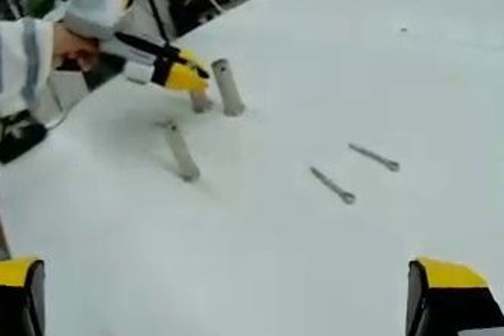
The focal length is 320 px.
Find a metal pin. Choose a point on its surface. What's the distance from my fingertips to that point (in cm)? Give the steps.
Where the fingertips would meet: at (224, 269), depth ~ 12.5 cm
Metal pin: at (233, 101), depth ~ 36.9 cm
Forward = object depth - fingertip depth = 36.9 - 12.5 = 24.4 cm
Right of the fingertips ~ 1.6 cm
Down from the fingertips ~ -8.6 cm
Distance = sqrt(forward**2 + right**2 + down**2) = sqrt(24.4**2 + 1.6**2 + (-8.6)**2) = 25.9 cm
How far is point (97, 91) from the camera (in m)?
0.607
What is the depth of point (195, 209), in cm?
26.9
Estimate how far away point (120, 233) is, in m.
0.267
